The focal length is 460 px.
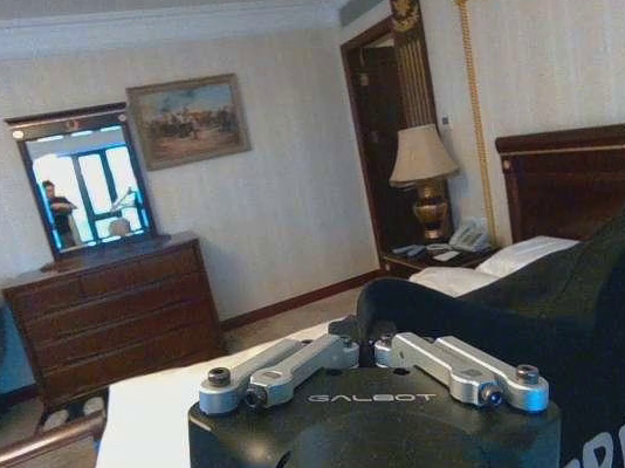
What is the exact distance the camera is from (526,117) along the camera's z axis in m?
2.251

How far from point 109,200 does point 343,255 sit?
6.245 ft

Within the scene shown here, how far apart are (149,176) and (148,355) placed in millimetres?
1257

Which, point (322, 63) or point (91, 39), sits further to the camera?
point (322, 63)

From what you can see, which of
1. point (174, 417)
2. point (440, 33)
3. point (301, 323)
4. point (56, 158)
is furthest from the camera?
point (301, 323)

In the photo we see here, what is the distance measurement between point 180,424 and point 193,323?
5.993 feet

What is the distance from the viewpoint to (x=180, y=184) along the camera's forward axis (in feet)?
11.421

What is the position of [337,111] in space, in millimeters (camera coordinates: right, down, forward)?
(213, -1033, 3865)

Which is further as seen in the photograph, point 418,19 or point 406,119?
point 406,119

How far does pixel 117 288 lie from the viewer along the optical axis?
296.8 centimetres

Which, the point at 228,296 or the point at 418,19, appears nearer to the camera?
the point at 418,19

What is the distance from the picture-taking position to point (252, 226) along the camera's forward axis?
3.722 metres

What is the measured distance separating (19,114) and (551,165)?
10.523ft

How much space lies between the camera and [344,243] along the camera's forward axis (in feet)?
13.236

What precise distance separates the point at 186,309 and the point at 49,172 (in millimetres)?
1289

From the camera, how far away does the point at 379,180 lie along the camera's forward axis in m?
3.860

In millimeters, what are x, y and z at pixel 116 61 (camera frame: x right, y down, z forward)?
(-1356, -1198, 3212)

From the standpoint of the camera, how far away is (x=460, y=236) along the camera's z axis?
8.500 ft

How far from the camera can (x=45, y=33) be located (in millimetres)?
3033

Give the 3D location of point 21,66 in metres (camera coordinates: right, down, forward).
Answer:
(-1.874, -1.086, 3.013)

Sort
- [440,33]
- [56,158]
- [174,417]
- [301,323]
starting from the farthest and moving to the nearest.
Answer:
[301,323]
[56,158]
[440,33]
[174,417]

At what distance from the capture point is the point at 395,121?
3591mm

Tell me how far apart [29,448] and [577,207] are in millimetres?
2375
